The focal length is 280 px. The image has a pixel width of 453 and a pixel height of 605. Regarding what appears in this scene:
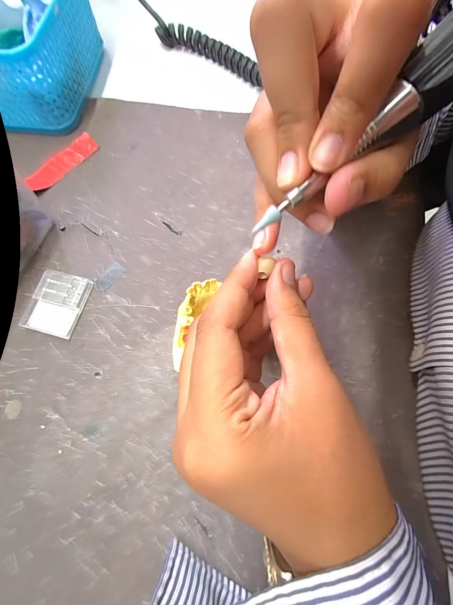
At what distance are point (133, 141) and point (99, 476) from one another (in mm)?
259

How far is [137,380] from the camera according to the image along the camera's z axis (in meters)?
0.186

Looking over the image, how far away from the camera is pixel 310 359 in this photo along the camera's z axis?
105mm

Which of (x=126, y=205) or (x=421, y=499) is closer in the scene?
(x=421, y=499)

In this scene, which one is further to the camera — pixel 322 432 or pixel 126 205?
pixel 126 205

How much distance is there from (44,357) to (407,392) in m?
0.245

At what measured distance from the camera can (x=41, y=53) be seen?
202 millimetres

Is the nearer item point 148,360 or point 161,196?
point 148,360

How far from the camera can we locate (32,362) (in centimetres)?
18.9

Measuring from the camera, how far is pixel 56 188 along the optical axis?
23.1 centimetres

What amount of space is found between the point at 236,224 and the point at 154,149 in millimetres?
103

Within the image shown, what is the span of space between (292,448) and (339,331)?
125 mm

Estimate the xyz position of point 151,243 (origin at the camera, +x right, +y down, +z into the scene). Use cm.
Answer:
(-5.8, -4.5, 21.6)

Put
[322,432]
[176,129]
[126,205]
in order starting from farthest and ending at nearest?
[176,129] > [126,205] > [322,432]

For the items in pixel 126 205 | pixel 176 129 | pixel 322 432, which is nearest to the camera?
pixel 322 432

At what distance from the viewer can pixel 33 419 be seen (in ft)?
0.583

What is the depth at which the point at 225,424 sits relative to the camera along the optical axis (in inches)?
3.42

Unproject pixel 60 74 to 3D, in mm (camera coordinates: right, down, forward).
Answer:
(-132, -180, 222)

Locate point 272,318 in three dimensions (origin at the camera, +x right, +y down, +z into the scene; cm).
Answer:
(1.9, 0.7, 11.7)

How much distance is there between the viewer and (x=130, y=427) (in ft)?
0.584

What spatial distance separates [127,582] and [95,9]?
0.536 metres

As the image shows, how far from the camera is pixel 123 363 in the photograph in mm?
190

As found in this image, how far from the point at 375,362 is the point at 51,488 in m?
0.218
